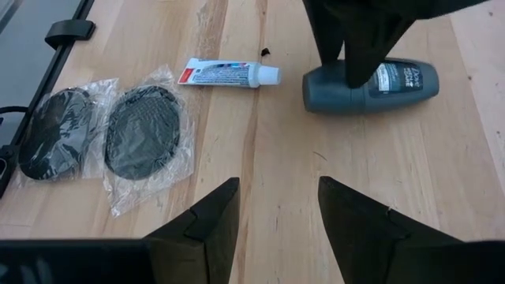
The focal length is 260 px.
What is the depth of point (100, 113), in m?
0.246
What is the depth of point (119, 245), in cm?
3.4
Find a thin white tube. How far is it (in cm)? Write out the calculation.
Position in the image: (229, 74)
Opposite edges: (228, 85), (230, 60)
Size in pixels = sqrt((230 - 228)^2 + (85 - 60)^2) = 25 px
Physical size ≈ 2.5 cm
Distance from the camera = focal length * physical size / size in pixels = 260 * 2.5 / 25 = 26.0 cm
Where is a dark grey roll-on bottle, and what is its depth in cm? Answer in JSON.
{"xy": [371, 85], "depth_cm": 19.7}
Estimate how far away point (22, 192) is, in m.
0.233
